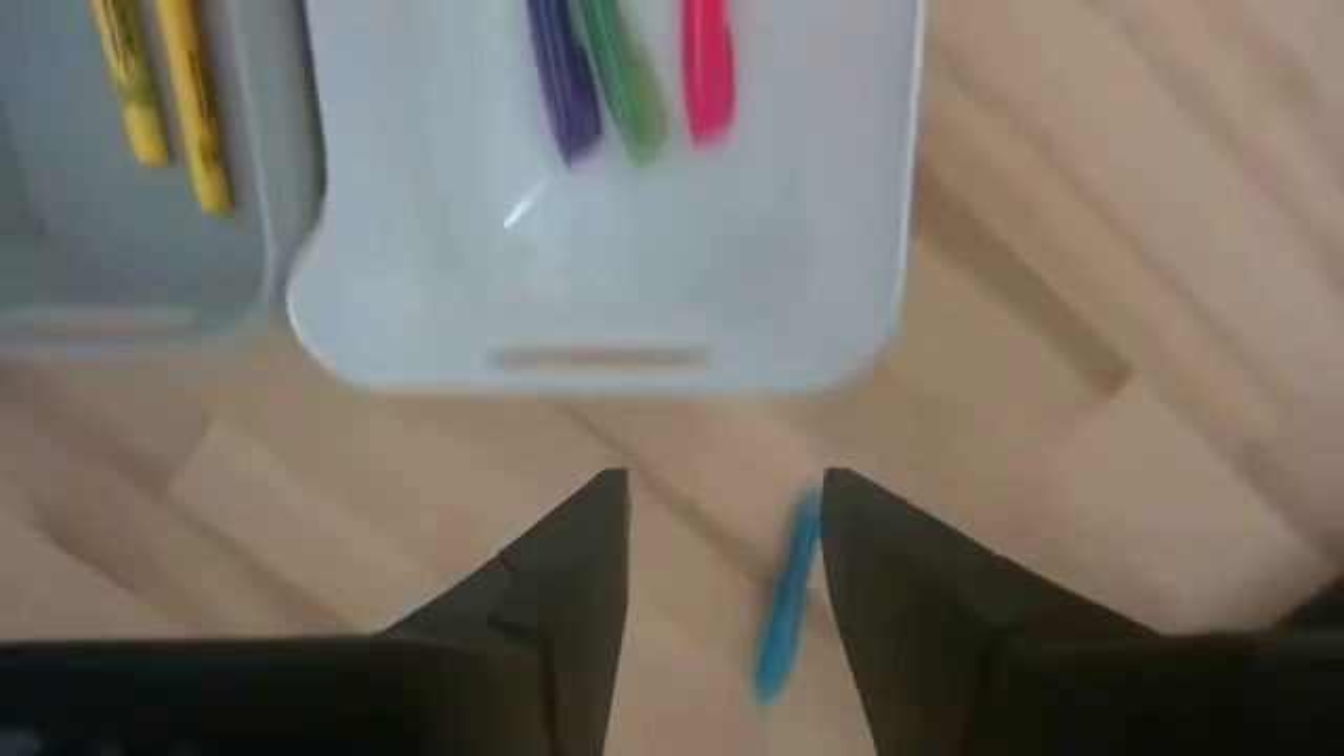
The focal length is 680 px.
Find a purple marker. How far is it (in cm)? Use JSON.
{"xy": [557, 49], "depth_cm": 20.4}
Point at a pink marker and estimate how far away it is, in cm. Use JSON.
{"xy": [706, 34], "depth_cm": 20.2}
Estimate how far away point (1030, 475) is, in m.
0.246
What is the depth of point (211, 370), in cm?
24.7
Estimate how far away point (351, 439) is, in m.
0.253
